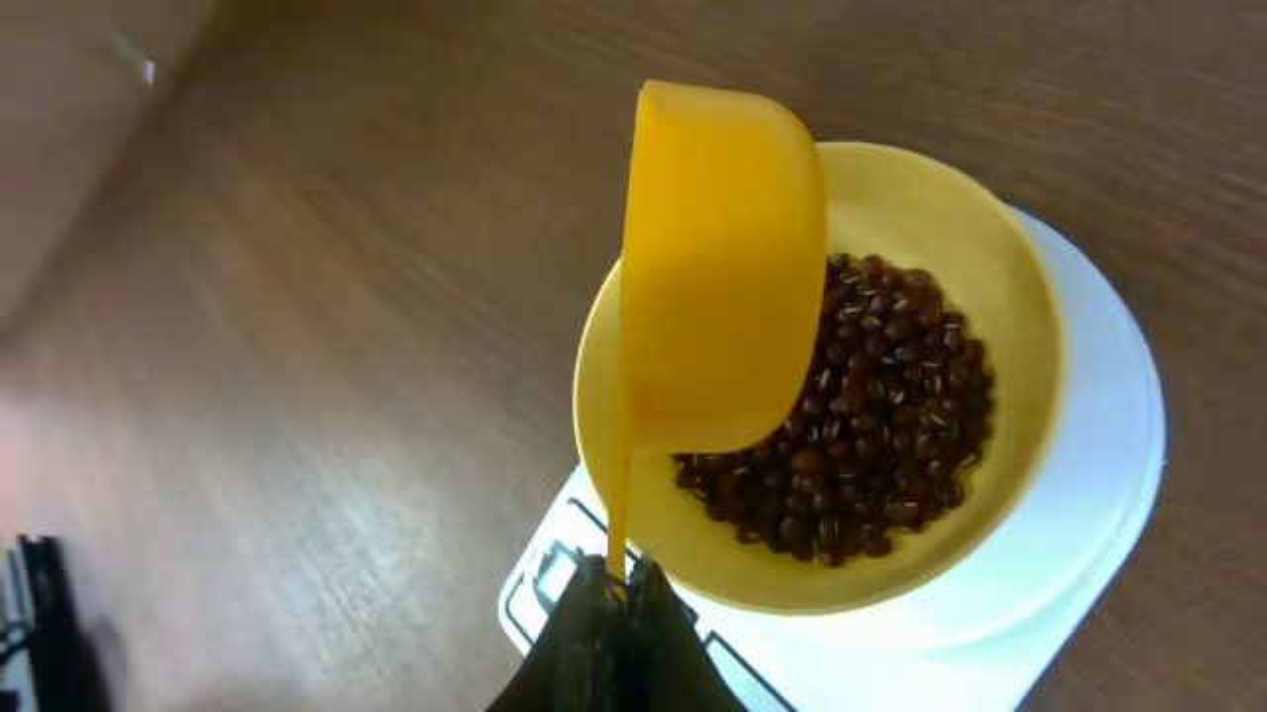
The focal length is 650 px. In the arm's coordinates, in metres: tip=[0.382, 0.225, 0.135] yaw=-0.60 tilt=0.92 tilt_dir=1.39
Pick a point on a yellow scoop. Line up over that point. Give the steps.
Yellow scoop: at (723, 273)
Going straight down, the gripper lands at: (750, 599)
Offset right in the picture: about 0.017 m (as if seen from straight overhead; perspective puts the point's pixel left of the landing spot)
Offset up in the picture: about 0.049 m
Picture right, in the arm's axes = (cos(yaw), sin(yaw)) = (cos(-0.60), sin(-0.60)) = (0.825, -0.565)
Picture up, in the arm's axes = (-sin(yaw), cos(yaw)) = (0.565, 0.825)
Move = offset right * picture right + offset up * picture up = 0.017 * (0.825, -0.565) + 0.049 * (0.565, 0.825) = (0.042, 0.031) m
Goal = tip + move = (0.382, 0.225) + (0.042, 0.031) = (0.424, 0.256) m
Length of the move = sqrt(0.042^2 + 0.031^2) = 0.052 m
Lined up before moving (within 0.02 m)? 0.052 >= 0.02, so no
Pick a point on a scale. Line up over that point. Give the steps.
Scale: at (947, 649)
Going straight down, the gripper lands at: (750, 599)
Offset right in the picture: about 0.035 m
Offset up in the picture: about -0.012 m
Picture right, in the arm's axes = (cos(yaw), sin(yaw)) = (cos(-0.60), sin(-0.60)) = (0.825, -0.565)
Picture up, in the arm's axes = (-sin(yaw), cos(yaw)) = (0.565, 0.825)
Move = offset right * picture right + offset up * picture up = 0.035 * (0.825, -0.565) + (-0.012) * (0.565, 0.825) = (0.022, -0.030) m
Goal = tip + move = (0.382, 0.225) + (0.022, -0.030) = (0.404, 0.195) m
Length of the move = sqrt(0.022^2 + (-0.030)^2) = 0.037 m
Lined up before moving (within 0.02 m)? 0.037 >= 0.02, so no
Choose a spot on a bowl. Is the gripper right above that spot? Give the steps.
Bowl: at (913, 214)
Going straight down, the gripper lands at: (750, 599)
Offset right in the picture: about 0.046 m
Offset up in the picture: about 0.096 m
Picture right, in the arm's axes = (cos(yaw), sin(yaw)) = (cos(-0.60), sin(-0.60)) = (0.825, -0.565)
Picture up, in the arm's axes = (-sin(yaw), cos(yaw)) = (0.565, 0.825)
Move = offset right * picture right + offset up * picture up = 0.046 * (0.825, -0.565) + 0.096 * (0.565, 0.825) = (0.092, 0.053) m
Goal = tip + move = (0.382, 0.225) + (0.092, 0.053) = (0.474, 0.278) m
Length of the move = sqrt(0.092^2 + 0.053^2) = 0.106 m
Lined up (within 0.02 m)? 0.106 >= 0.02, so no
